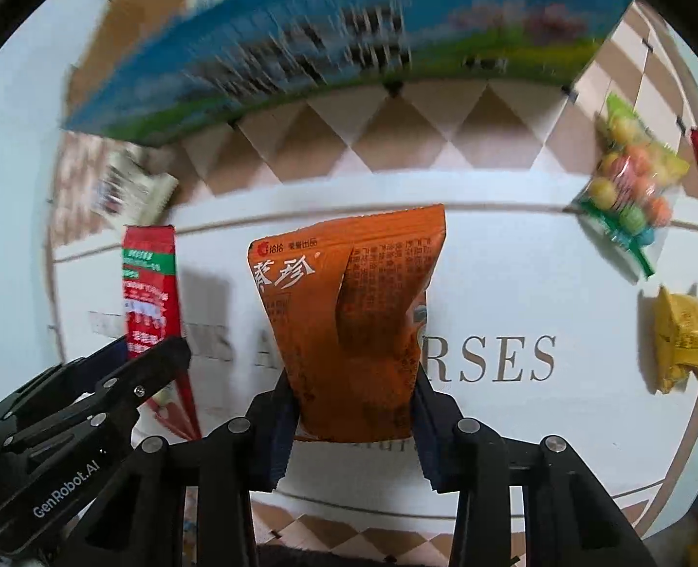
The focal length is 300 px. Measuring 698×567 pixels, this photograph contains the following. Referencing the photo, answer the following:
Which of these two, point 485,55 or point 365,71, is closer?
point 485,55

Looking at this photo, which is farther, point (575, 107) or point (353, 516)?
point (353, 516)

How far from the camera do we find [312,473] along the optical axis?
0.644 feet

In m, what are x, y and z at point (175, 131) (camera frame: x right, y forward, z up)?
(-0.140, 0.191, 0.123)

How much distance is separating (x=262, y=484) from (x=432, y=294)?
0.129m

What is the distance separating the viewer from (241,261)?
7.65 inches

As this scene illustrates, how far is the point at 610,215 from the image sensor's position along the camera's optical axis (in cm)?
11.9

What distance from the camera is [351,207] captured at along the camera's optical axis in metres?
0.170

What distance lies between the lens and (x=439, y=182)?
155 mm

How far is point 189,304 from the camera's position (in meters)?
0.212

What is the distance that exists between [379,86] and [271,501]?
336 millimetres

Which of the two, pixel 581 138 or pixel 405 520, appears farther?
pixel 405 520

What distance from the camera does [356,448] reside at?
0.602 ft

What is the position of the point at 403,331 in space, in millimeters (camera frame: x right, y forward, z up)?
(16, 87, -14)

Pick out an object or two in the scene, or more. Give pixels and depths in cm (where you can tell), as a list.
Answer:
- orange snack bag (355, 311): 8.4 cm
- yellow wrapper (690, 336)

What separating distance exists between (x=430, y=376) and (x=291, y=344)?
10.5 cm

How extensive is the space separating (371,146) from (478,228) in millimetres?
77

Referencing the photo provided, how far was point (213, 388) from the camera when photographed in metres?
0.215
